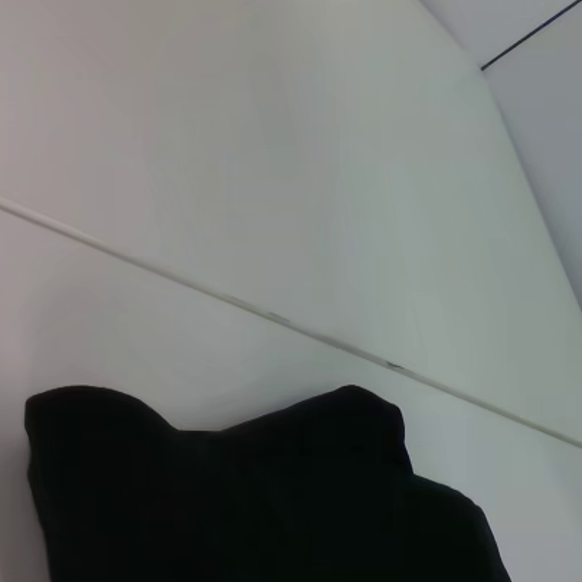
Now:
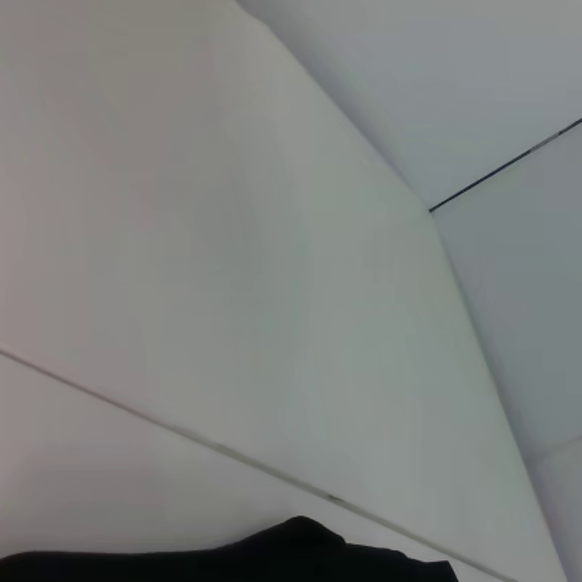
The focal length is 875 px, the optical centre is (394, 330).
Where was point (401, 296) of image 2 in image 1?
[453, 160]
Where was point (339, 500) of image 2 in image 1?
[398, 367]
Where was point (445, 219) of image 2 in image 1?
[497, 77]
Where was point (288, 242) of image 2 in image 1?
[331, 105]
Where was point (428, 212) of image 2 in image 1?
[479, 71]
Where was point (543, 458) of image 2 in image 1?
out of view
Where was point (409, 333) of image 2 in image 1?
[464, 199]
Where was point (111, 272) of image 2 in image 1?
[145, 139]
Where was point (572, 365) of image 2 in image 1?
out of view
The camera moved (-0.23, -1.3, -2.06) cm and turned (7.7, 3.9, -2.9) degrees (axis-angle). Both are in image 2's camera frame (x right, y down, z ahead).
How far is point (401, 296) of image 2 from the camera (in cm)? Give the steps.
Same point in image 1: (453, 160)
Lens distortion: small
Without the rotation = (453, 160) rotated by (-7.7, -3.9, 2.9) degrees = (398, 282)
Shift in y = 282 − 296 = -14 px
Pixels from centre = 282 − 330 = -48 px
Depth = (focal length × move down − pixels from centre × move ahead) ÷ shift = (875 × (-1.3) − (-48) × (-2.06)) ÷ (-14) = (-1137.5 − 98.88) ÷ (-14) = -1236.38 ÷ (-14) = 88.3 cm
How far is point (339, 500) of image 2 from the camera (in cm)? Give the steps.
Same point in image 1: (398, 367)
Lens distortion: small
Without the rotation = (398, 367) rotated by (-7.7, -3.9, 2.9) degrees = (333, 485)
Shift in y = 485 − 500 = -15 px
Pixels from centre = 485 − 330 = 155 px
Depth = (focal length × move down − pixels from centre × move ahead) ÷ shift = (875 × (-1.3) − 155 × (-2.06)) ÷ (-15) = (-1137.5 − (-319.3)) ÷ (-15) = -818.2 ÷ (-15) = 54.5 cm
